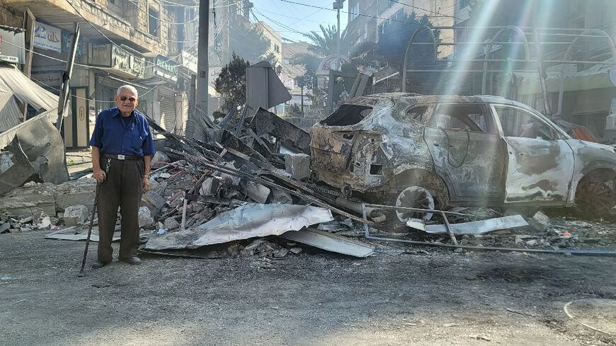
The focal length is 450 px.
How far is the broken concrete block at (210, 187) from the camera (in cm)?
652.3
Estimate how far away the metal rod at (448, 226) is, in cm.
540.8
